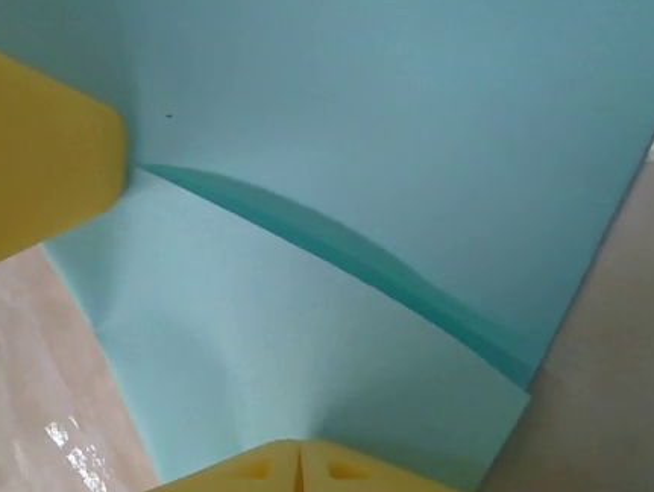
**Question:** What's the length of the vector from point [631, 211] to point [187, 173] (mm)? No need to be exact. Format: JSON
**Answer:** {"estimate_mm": 80}

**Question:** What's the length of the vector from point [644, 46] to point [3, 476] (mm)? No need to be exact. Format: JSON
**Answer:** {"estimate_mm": 203}

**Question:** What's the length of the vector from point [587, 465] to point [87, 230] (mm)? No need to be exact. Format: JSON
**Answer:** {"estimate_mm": 115}

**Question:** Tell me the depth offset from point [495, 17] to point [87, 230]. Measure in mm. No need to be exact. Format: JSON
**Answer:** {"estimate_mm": 59}

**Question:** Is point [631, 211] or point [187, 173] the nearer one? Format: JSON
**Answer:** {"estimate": "point [631, 211]"}

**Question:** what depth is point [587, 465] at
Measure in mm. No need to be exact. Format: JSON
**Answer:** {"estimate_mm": 82}

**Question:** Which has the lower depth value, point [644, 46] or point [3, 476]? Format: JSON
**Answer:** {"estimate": "point [644, 46]"}

